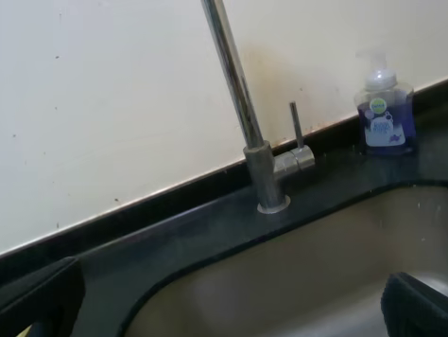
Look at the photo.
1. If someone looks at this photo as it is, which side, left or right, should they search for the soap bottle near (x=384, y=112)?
right
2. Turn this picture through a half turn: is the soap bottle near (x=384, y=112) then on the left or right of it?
left
